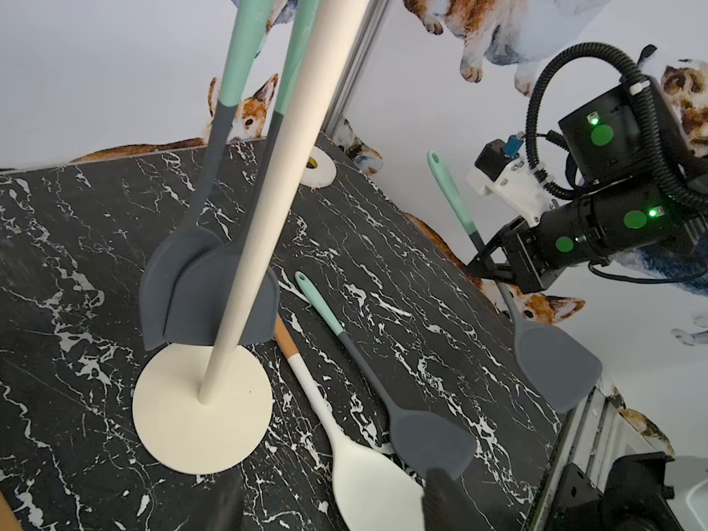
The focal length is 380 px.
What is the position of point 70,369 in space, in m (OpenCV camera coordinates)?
(-0.269, 0.093, 0.340)

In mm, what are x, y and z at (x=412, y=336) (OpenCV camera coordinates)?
(88, 102, 575)

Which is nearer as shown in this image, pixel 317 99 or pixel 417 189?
pixel 317 99

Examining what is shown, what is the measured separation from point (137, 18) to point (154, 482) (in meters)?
0.497

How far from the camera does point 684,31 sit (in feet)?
1.696

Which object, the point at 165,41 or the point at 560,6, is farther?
the point at 560,6

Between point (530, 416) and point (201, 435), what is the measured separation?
485 mm

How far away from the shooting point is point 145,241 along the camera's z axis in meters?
0.462

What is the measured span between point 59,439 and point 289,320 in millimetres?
258

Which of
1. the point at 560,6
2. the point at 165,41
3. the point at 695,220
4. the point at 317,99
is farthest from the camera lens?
the point at 560,6

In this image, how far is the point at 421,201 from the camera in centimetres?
81.7

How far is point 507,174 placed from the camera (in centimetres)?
39.5

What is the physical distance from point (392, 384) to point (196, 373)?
0.249m

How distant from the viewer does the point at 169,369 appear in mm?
378

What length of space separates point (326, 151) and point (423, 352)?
1.498 feet

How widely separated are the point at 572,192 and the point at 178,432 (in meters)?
0.432

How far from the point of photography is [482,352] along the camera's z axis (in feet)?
2.049

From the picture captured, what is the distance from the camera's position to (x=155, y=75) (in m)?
0.524

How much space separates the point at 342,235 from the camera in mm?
650

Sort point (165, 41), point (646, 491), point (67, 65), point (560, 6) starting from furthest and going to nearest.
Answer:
point (560, 6), point (165, 41), point (67, 65), point (646, 491)

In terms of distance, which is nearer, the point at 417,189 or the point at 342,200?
the point at 342,200

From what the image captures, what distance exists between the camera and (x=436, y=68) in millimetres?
724

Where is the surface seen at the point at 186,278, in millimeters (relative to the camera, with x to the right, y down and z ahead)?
(-131, 10, 286)
